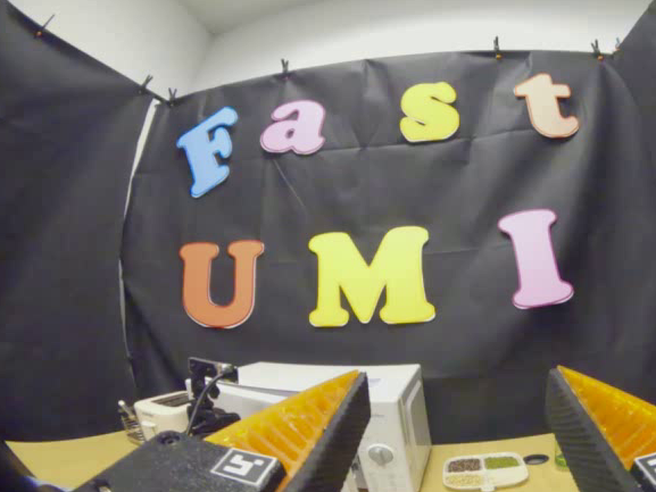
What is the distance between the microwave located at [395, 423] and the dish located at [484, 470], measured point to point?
26.6 cm

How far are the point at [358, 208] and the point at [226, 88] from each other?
77.5 cm

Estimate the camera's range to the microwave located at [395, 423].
50.8 cm

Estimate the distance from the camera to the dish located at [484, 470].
54.3 cm

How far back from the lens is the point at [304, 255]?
109.1 cm

